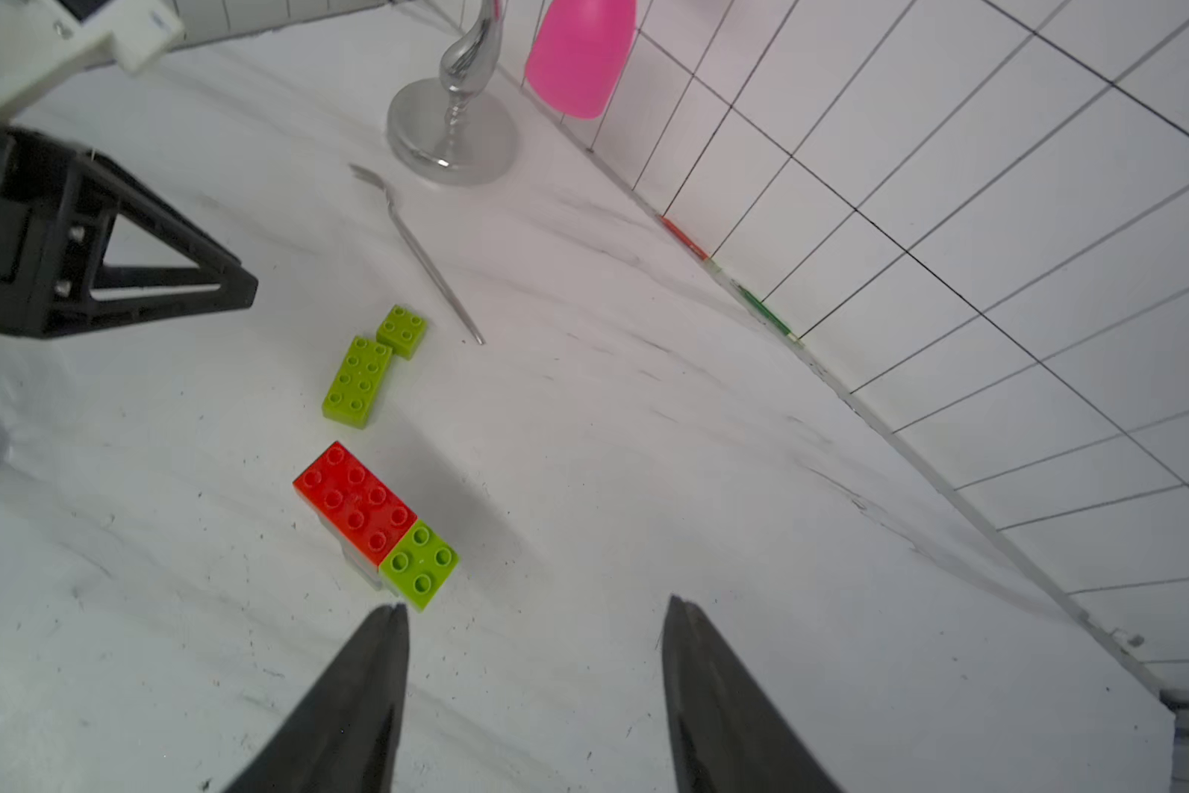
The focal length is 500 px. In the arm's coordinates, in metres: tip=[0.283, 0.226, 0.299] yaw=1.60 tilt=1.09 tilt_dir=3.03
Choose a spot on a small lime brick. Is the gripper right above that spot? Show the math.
Small lime brick: pixel (420, 556)
Spot straight below the gripper: (418, 693)
Offset right in the picture: about -0.014 m
Offset up in the picture: about 0.054 m
Picture right, in the arm's axes = (cos(yaw), sin(yaw)) = (cos(1.60), sin(1.60)) = (-0.029, 1.000)
Picture up, in the arm's axes = (-sin(yaw), cos(yaw)) = (-1.000, -0.029)
Move = offset right * picture right + offset up * picture up = -0.014 * (-0.029, 1.000) + 0.054 * (-1.000, -0.029) = (-0.054, -0.016) m
Target = tip + move = (0.283, 0.226) + (-0.054, -0.016) = (0.229, 0.210) m
Length of the move = sqrt((-0.054)^2 + (-0.016)^2) = 0.056 m
Lined up (within 0.02 m)? 0.056 >= 0.02, so no
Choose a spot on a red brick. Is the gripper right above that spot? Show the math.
Red brick: pixel (351, 499)
Spot straight below the gripper: (418, 693)
Offset right in the picture: about -0.056 m
Offset up in the picture: about 0.079 m
Picture right, in the arm's axes = (cos(yaw), sin(yaw)) = (cos(1.60), sin(1.60)) = (-0.029, 1.000)
Picture up, in the arm's axes = (-sin(yaw), cos(yaw)) = (-1.000, -0.029)
Move = offset right * picture right + offset up * picture up = -0.056 * (-0.029, 1.000) + 0.079 * (-1.000, -0.029) = (-0.077, -0.058) m
Target = tip + move = (0.283, 0.226) + (-0.077, -0.058) = (0.206, 0.168) m
Length of the move = sqrt((-0.077)^2 + (-0.058)^2) = 0.096 m
Lined up (within 0.02 m)? 0.096 >= 0.02, so no
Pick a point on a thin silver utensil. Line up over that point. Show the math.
Thin silver utensil: pixel (430, 268)
Spot straight below the gripper: (418, 693)
Offset right in the picture: about -0.036 m, after correcting for the viewing angle (in raw pixels, the point is right of the landing spot)
Offset up in the picture: about 0.316 m
Picture right, in the arm's axes = (cos(yaw), sin(yaw)) = (cos(1.60), sin(1.60)) = (-0.029, 1.000)
Picture up, in the arm's axes = (-sin(yaw), cos(yaw)) = (-1.000, -0.029)
Move = offset right * picture right + offset up * picture up = -0.036 * (-0.029, 1.000) + 0.316 * (-1.000, -0.029) = (-0.315, -0.045) m
Target = tip + move = (0.283, 0.226) + (-0.315, -0.045) = (-0.032, 0.181) m
Length of the move = sqrt((-0.315)^2 + (-0.045)^2) = 0.318 m
Already lined up (within 0.02 m)? 0.318 >= 0.02, so no
